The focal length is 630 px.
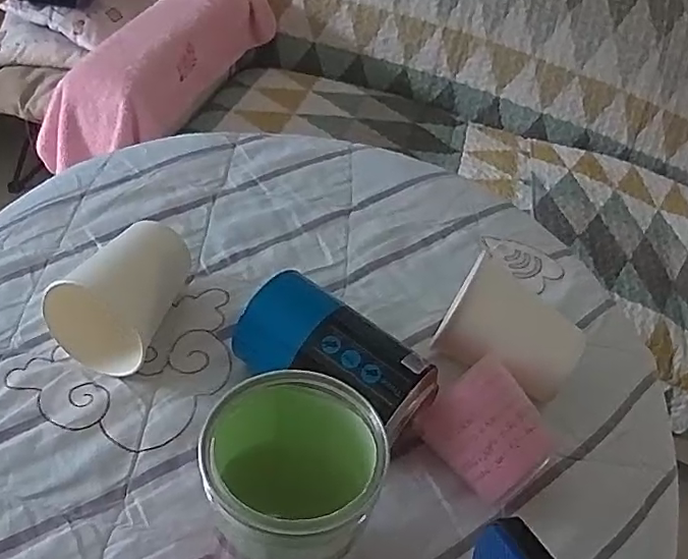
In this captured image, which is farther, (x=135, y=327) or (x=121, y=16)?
(x=121, y=16)

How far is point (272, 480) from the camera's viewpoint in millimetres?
248

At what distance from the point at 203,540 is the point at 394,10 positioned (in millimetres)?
1226

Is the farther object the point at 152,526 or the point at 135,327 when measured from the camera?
the point at 135,327

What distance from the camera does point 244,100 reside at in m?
1.244

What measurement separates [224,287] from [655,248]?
0.987 meters

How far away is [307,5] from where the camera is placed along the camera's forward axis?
130.3 cm

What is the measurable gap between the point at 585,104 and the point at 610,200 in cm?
23.2

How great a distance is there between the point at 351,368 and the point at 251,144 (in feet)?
0.971

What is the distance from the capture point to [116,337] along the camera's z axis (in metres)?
0.346

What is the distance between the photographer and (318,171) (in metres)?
0.539

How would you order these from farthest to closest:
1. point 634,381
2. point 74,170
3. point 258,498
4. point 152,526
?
point 74,170 > point 634,381 > point 152,526 > point 258,498

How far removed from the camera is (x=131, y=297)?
13.47 inches

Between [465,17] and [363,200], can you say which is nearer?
[363,200]

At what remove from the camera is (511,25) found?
1.242m

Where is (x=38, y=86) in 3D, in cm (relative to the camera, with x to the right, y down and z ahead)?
(-66.1, -45.3, 124.1)

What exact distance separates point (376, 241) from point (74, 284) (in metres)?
0.238

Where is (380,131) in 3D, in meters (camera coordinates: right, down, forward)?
(0.079, -0.296, 1.245)

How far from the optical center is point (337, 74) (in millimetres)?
1382

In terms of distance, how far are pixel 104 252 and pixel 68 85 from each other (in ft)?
2.285

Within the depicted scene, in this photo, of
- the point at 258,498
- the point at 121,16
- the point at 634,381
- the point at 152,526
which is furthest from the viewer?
the point at 121,16

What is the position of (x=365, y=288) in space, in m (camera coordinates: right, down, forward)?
(0.016, 0.006, 0.451)

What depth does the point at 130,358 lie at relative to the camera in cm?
35.3
